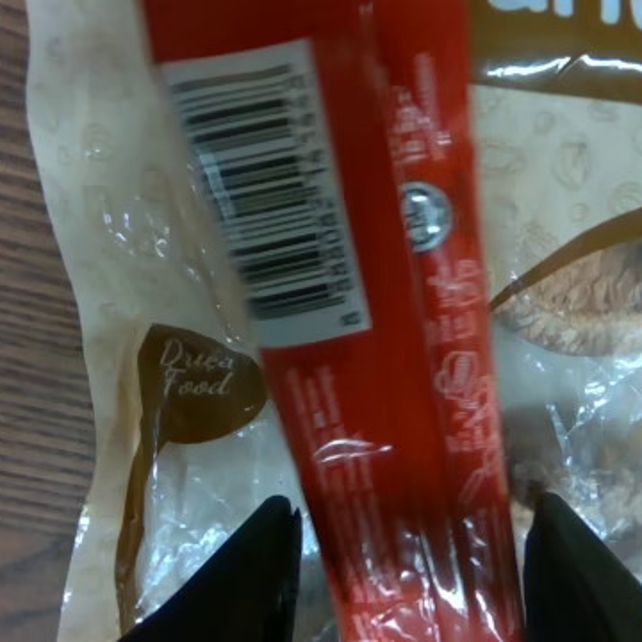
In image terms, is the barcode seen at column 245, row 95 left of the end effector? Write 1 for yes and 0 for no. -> 1
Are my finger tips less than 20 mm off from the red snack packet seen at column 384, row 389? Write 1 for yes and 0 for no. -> 0
